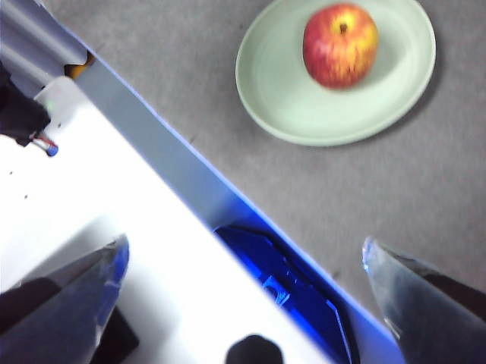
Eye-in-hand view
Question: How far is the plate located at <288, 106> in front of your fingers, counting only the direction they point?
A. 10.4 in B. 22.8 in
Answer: A.

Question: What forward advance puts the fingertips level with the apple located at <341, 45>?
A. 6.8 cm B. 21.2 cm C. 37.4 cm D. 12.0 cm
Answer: B.

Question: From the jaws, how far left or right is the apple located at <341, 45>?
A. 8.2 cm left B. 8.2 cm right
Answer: B.

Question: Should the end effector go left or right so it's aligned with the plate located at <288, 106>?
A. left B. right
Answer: B.

